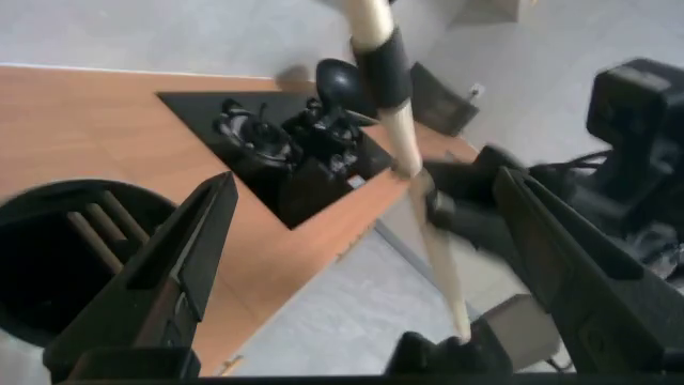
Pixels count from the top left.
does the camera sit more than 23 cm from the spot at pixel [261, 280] yes
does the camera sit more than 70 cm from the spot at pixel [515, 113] yes
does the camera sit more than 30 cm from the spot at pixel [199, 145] yes
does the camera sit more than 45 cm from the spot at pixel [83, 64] yes
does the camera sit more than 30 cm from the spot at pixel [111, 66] yes
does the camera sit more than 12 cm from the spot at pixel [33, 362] yes
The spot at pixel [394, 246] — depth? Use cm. 241.9 cm
